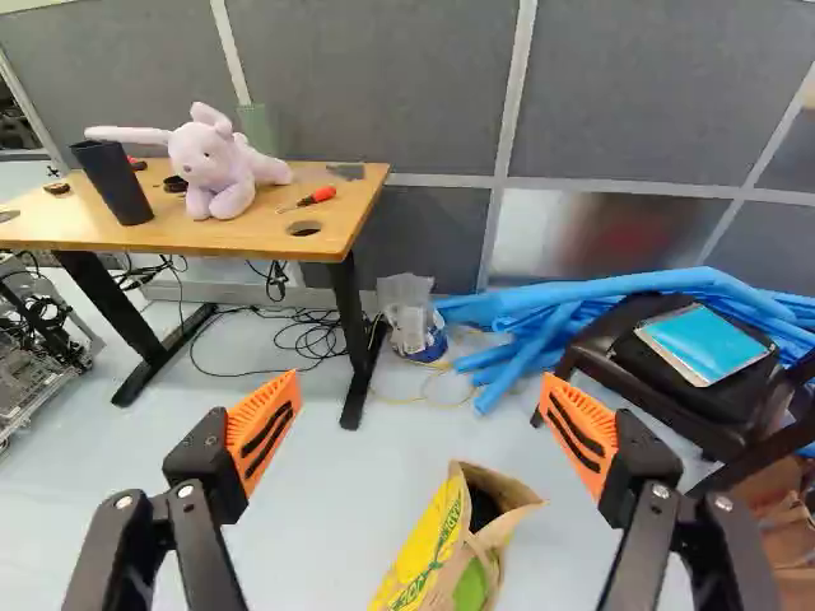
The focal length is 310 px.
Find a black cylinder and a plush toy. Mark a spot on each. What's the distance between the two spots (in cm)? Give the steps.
Black cylinder: pixel (103, 159), depth ≈ 57.5 cm
Plush toy: pixel (213, 158), depth ≈ 63.9 cm
Offset across the image ≈ 18.1 cm
Depth offset = 63.9 - 57.5 = 6.4 cm
Straight-line distance = sqrt(offset across the image^2 + depth offset^2) = sqrt(18.1^2 + 6.4^2) = 19.2 cm
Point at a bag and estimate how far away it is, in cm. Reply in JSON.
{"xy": [448, 567], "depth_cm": 56.9}
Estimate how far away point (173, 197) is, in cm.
77.9
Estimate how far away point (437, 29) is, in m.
0.86
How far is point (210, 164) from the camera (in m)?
0.64
